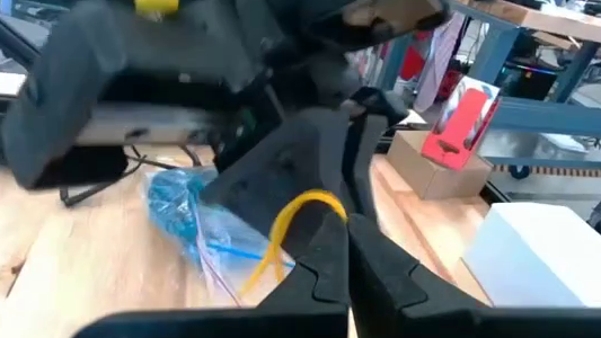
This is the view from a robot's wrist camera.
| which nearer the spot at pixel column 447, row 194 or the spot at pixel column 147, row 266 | the spot at pixel column 147, row 266 |
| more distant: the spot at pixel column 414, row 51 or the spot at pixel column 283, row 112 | the spot at pixel column 414, row 51 |
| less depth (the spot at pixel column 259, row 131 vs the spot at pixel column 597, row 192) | the spot at pixel column 259, row 131 |
